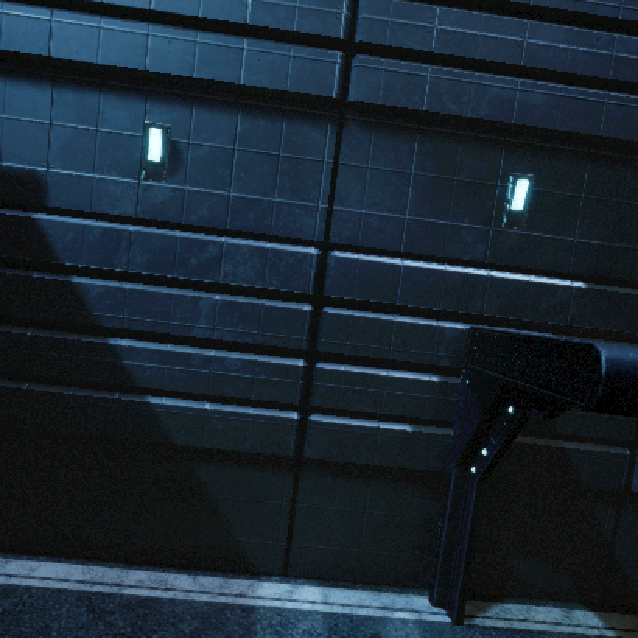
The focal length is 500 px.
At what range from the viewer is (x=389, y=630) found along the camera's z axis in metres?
7.67

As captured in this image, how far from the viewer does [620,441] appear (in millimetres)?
8976

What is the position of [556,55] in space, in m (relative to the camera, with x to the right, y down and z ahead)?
(3.86, -4.29, 8.61)

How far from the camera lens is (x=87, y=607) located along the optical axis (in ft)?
23.7

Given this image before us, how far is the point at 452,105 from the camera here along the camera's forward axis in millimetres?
8501

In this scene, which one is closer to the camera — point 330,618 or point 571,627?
point 330,618

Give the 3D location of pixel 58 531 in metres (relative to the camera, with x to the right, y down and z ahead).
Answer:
(-4.62, 3.77, 8.41)

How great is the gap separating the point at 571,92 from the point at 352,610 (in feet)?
30.7

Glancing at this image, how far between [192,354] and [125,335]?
4.01ft

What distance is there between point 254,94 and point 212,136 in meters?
0.96

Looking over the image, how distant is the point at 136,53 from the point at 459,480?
8.74 meters

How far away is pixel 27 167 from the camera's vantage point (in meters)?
8.19

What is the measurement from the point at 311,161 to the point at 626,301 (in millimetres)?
5927

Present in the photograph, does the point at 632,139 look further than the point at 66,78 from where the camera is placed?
Yes

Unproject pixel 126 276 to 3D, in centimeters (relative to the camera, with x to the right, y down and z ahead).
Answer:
(-322, -69, 824)

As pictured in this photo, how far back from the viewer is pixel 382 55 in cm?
855

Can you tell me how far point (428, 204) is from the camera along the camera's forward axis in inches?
344

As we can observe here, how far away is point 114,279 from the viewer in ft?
27.4

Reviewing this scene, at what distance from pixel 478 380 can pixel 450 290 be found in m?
1.63

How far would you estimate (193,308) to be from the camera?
827cm

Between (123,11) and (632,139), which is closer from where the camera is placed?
(123,11)
